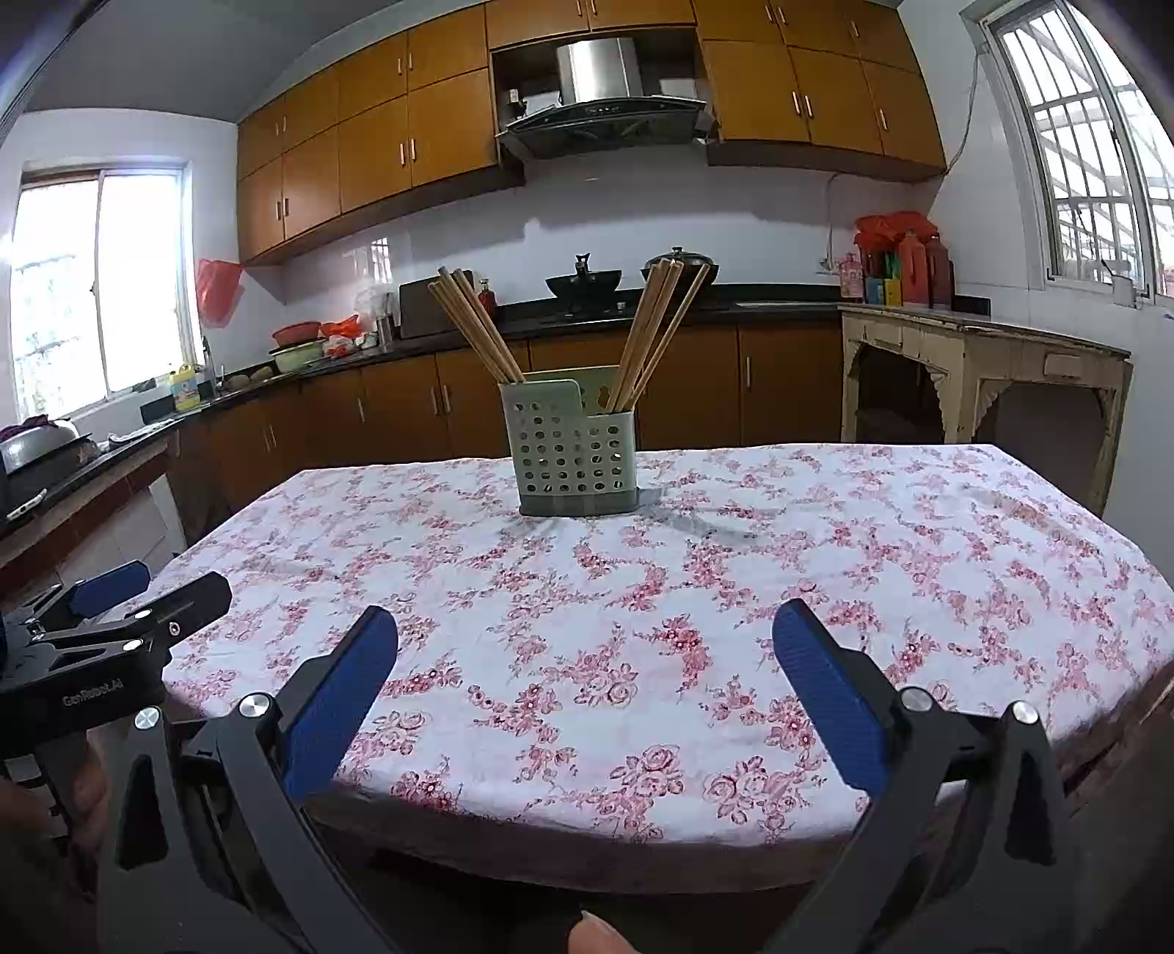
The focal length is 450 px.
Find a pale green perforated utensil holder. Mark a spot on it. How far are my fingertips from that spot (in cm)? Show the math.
Where the fingertips would meet: at (590, 601), depth ≈ 12.9 cm
Pale green perforated utensil holder: at (572, 452), depth ≈ 45.1 cm
Forward = object depth - fingertip depth = 45.1 - 12.9 = 32.2 cm
Right of the fingertips ≈ -1.5 cm
Down from the fingertips ≈ -6.1 cm
Total distance = √(forward² + right² + down²) = √(32.2² + (-1.5)² + (-6.1)²) = 32.8 cm
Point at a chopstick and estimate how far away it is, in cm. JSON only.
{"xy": [637, 392], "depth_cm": 43.0}
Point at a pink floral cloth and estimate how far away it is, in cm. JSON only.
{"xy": [588, 713], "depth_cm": 23.9}
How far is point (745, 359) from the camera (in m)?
1.524
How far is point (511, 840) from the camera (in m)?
0.175
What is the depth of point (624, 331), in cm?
155.1
